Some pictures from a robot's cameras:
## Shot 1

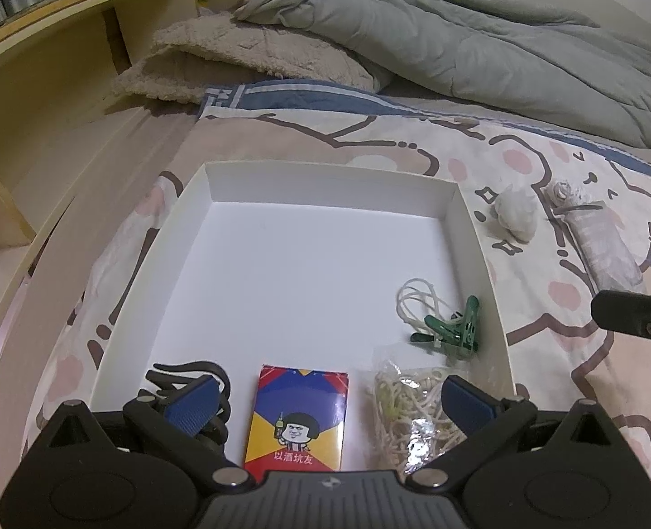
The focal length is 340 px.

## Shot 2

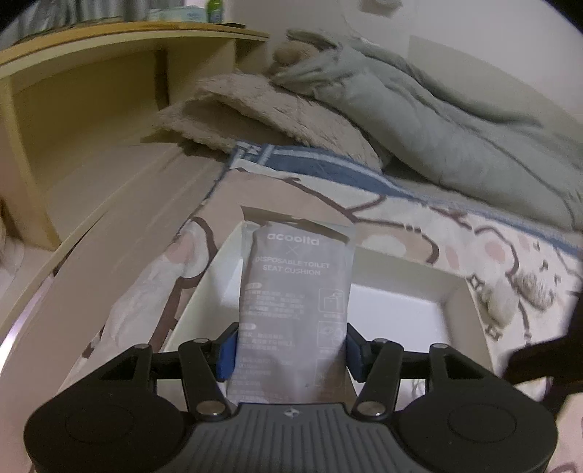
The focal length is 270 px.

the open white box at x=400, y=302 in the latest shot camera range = 11.8 inches
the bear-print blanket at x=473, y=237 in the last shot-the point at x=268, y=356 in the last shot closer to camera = The point at x=268, y=356 in the last shot
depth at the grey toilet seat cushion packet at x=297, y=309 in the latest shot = 5.6 inches
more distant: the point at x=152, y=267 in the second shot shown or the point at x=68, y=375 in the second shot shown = The point at x=152, y=267 in the second shot shown
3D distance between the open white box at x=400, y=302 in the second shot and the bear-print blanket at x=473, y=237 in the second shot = 9.0 inches
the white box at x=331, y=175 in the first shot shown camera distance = 13.5 inches
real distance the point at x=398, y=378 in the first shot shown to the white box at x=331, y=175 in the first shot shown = 8.5 inches
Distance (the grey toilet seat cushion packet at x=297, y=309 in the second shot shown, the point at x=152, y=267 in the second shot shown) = 7.1 inches
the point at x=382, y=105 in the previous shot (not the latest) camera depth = 20.1 inches
